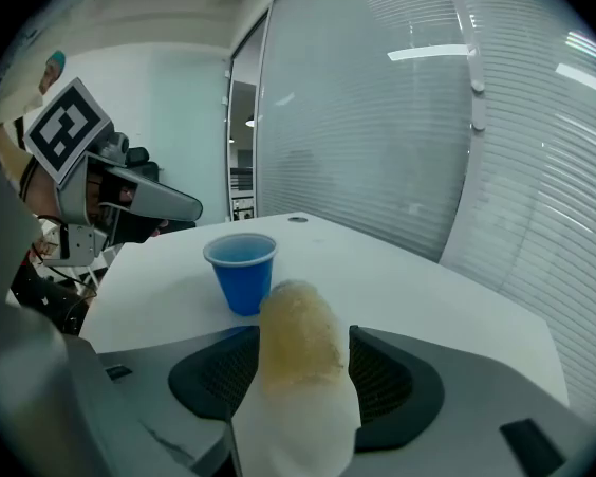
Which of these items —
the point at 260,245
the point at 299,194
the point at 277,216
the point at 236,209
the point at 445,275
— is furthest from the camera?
the point at 236,209

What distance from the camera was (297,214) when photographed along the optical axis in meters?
0.590

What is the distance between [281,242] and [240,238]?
17.7cm

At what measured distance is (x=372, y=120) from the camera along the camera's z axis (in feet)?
1.236

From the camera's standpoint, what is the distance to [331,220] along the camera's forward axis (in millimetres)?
591

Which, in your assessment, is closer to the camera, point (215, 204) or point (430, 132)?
point (430, 132)

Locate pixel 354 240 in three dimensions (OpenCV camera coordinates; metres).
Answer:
(0.138, 0.004, 0.375)

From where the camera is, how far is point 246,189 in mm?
2118

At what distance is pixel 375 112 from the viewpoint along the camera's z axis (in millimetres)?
362

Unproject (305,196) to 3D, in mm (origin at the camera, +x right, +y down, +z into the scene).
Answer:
(33, -183, 679)

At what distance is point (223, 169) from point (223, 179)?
106 millimetres

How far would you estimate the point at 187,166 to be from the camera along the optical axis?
4.571ft

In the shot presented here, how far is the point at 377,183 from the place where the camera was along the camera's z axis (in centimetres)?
41.6

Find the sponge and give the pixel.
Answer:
(300, 332)

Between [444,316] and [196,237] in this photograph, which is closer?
[444,316]

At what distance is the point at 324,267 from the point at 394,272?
0.127m

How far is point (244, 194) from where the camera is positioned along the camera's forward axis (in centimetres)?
210.9

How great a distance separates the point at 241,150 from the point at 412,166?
215.3 cm
